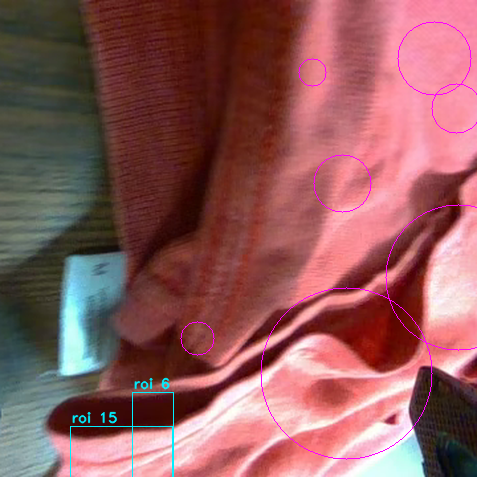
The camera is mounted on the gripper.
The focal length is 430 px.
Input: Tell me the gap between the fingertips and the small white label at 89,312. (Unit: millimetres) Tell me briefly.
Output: From the fingertips, the distance to the small white label at 89,312 comes to 32 mm.
